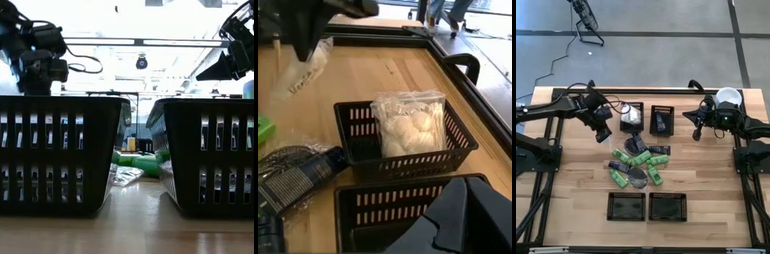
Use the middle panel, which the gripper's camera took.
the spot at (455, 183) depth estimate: 3.8 in
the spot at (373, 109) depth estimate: 14.8 in
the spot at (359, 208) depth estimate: 11.7 in
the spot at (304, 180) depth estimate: 12.9 in
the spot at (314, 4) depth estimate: 14.5 in
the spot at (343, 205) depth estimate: 11.3 in
